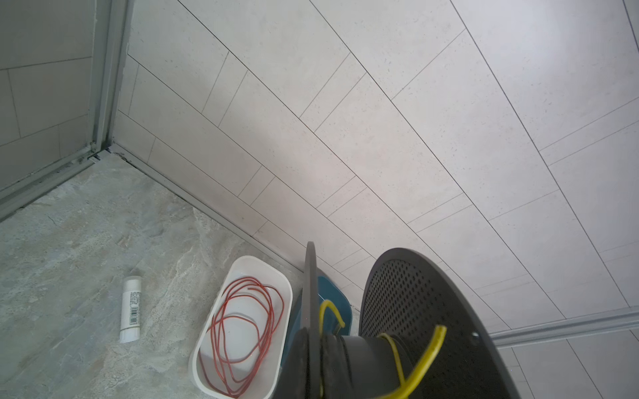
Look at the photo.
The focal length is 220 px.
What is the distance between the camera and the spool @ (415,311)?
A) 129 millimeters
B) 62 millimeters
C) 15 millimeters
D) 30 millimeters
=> A
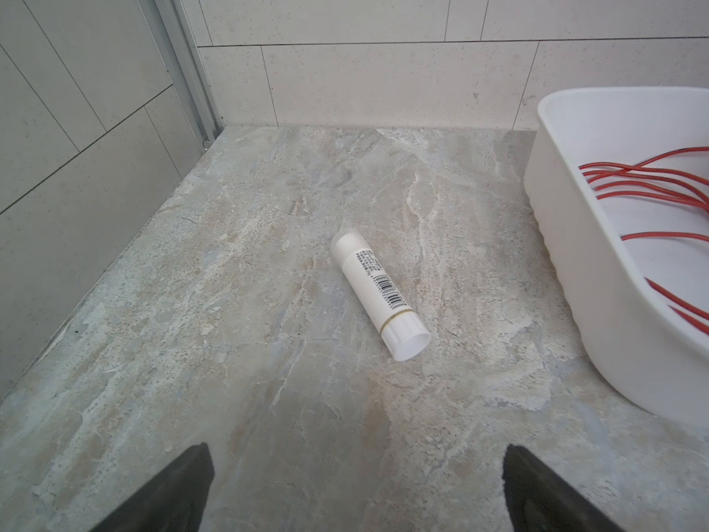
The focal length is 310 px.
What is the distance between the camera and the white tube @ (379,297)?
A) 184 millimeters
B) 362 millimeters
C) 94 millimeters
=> A
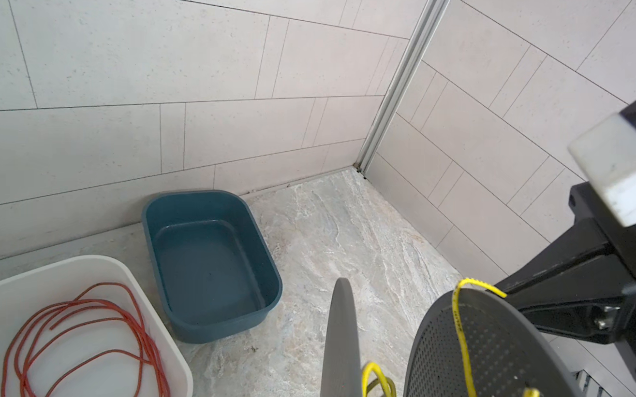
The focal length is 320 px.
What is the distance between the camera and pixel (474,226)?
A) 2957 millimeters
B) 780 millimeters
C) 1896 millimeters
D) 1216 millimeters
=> B
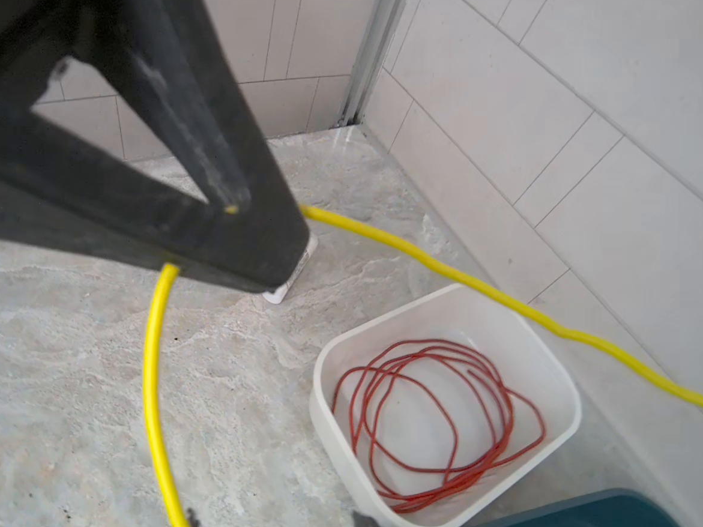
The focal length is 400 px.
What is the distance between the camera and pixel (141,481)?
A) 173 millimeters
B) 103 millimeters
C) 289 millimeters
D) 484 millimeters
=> C
